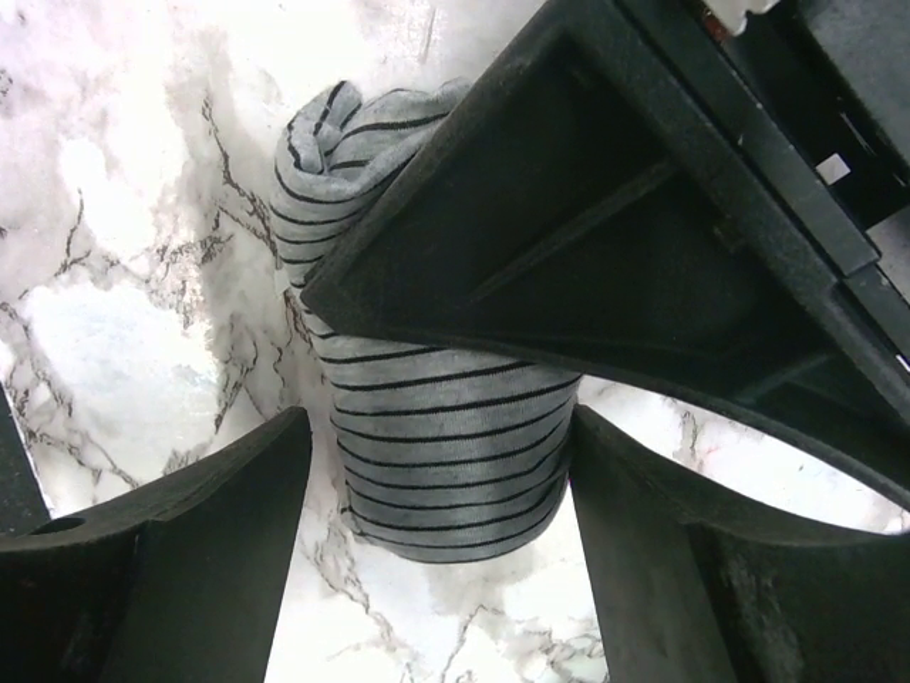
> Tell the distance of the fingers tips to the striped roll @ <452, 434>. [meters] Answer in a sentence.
The straight-line distance between the gripper tips and the striped roll @ <452, 434> is 0.030 metres.
